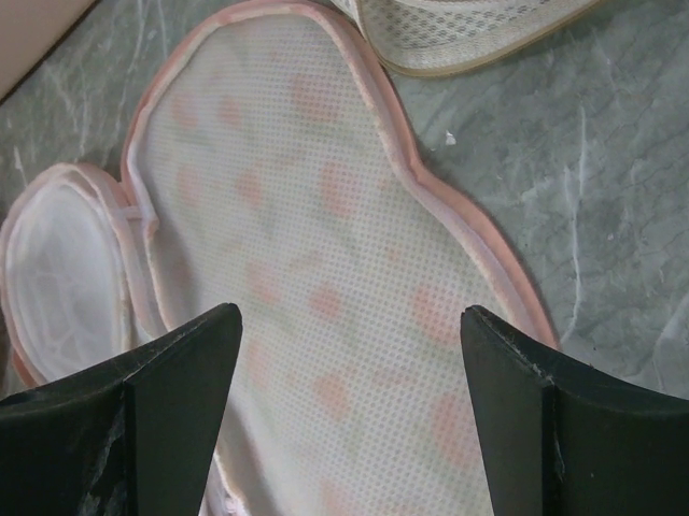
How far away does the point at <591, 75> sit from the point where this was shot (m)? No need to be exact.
It's roughly 0.16 metres from the lens.

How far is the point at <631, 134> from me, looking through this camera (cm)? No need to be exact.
Roughly 16 centimetres from the viewpoint.

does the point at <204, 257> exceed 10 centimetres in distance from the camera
yes

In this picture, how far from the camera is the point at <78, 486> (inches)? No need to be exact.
3 inches or so.

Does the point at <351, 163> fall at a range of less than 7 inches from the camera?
no

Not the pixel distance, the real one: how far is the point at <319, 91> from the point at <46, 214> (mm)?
approx 229 millimetres

